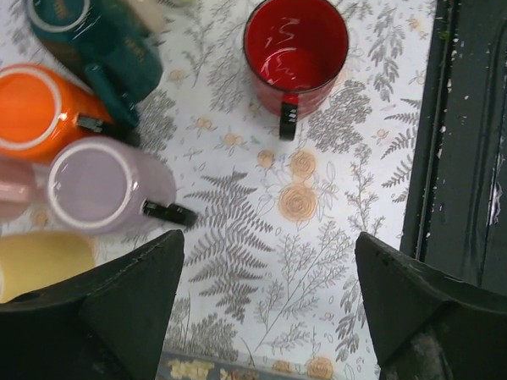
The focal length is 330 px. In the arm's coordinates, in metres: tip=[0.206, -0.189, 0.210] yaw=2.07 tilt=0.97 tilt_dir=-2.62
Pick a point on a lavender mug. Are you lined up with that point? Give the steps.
Lavender mug: at (107, 186)
Spot straight below the gripper: (275, 235)
Error right in the picture ≈ -0.135 m
Error up in the picture ≈ 0.038 m
Picture right, in the arm's axes = (cos(yaw), sin(yaw)) = (cos(2.07), sin(2.07)) = (-0.479, 0.878)
Picture up, in the arm's axes = (-sin(yaw), cos(yaw)) = (-0.878, -0.479)
Move = error right × picture right + error up × picture up = -0.135 × (-0.479, 0.878) + 0.038 × (-0.878, -0.479) = (0.031, -0.137) m
New position = tip + move = (0.206, -0.189) + (0.031, -0.137) = (0.237, -0.326) m
Distance to move = √(0.031² + (-0.137)²) = 0.140 m
Lined up (within 0.02 m)? 0.140 ≥ 0.02, so no
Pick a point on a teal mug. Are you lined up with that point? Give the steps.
Teal mug: at (87, 29)
Spot straight below the gripper: (275, 235)
Error right in the picture ≈ -0.144 m
Error up in the picture ≈ 0.157 m
Picture right, in the arm's axes = (cos(yaw), sin(yaw)) = (cos(2.07), sin(2.07)) = (-0.479, 0.878)
Picture up, in the arm's axes = (-sin(yaw), cos(yaw)) = (-0.878, -0.479)
Move = error right × picture right + error up × picture up = -0.144 × (-0.479, 0.878) + 0.157 × (-0.878, -0.479) = (-0.069, -0.202) m
New position = tip + move = (0.206, -0.189) + (-0.069, -0.202) = (0.137, -0.391) m
Distance to move = √((-0.069)² + (-0.202)²) = 0.213 m
Lined up (within 0.02 m)? 0.213 ≥ 0.02, so no
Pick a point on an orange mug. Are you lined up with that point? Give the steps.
Orange mug: at (47, 112)
Spot straight below the gripper: (275, 235)
Error right in the picture ≈ -0.189 m
Error up in the picture ≈ 0.100 m
Picture right, in the arm's axes = (cos(yaw), sin(yaw)) = (cos(2.07), sin(2.07)) = (-0.479, 0.878)
Picture up, in the arm's axes = (-sin(yaw), cos(yaw)) = (-0.878, -0.479)
Move = error right × picture right + error up × picture up = -0.189 × (-0.479, 0.878) + 0.100 × (-0.878, -0.479) = (0.003, -0.214) m
New position = tip + move = (0.206, -0.189) + (0.003, -0.214) = (0.209, -0.403) m
Distance to move = √(0.003² + (-0.214)²) = 0.214 m
Lined up (within 0.02 m)? 0.214 ≥ 0.02, so no
